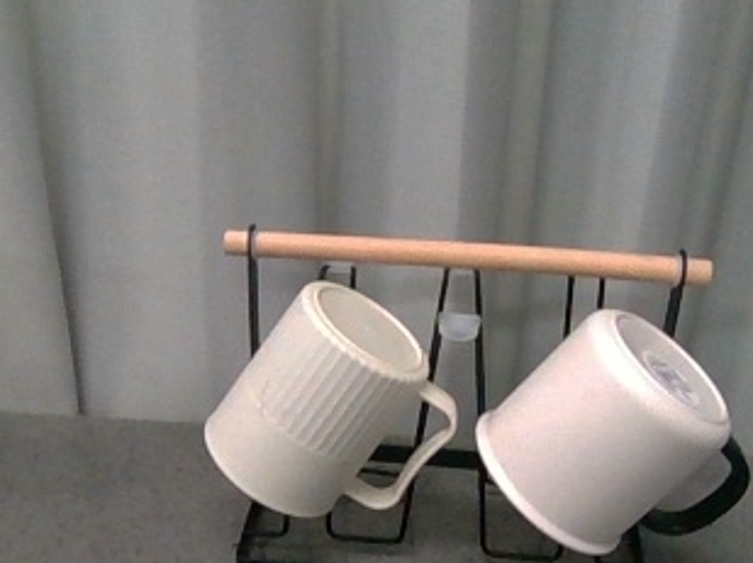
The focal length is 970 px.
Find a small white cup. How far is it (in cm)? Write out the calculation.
Location: (337, 374)
Opposite edges: (268, 507), (403, 328)
Size in the image = sqrt((403 - 268)^2 + (507 - 328)^2) = 224 px
Actual size ≈ 11.5 cm
Depth = focal length * actual size / size in the image = 970 * 11.5 / 224 = 49.8 cm
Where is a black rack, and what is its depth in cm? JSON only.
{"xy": [466, 549], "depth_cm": 56.6}
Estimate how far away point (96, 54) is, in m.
0.57
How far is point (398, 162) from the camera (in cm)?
59.3
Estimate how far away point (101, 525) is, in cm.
58.9
